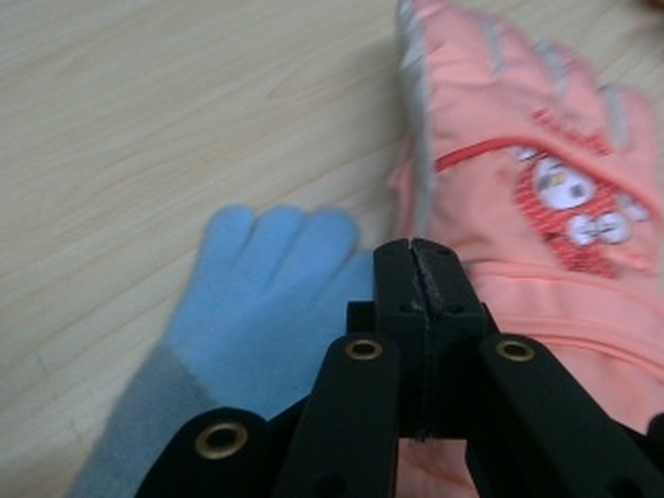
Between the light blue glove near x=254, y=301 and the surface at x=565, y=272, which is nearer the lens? the surface at x=565, y=272
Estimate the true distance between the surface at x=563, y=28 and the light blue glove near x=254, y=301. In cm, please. 21.1 cm
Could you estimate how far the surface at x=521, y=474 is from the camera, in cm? 5.5 cm
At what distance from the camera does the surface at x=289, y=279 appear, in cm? 16.9 cm
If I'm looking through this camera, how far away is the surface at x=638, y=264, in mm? 137 mm
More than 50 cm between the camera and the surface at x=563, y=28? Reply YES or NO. NO
